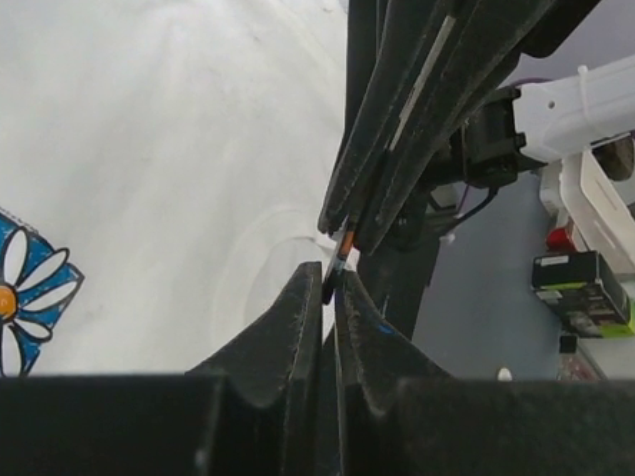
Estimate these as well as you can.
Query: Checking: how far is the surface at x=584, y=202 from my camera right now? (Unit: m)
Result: That's 0.87 m.
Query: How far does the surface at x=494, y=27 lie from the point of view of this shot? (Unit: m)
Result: Estimated at 0.10 m.
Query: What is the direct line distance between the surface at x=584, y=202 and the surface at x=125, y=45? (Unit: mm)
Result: The distance is about 741 mm.
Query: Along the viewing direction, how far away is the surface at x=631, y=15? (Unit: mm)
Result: About 695 mm.
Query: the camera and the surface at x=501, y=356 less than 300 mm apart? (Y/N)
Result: N
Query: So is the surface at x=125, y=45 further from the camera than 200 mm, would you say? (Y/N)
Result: Y
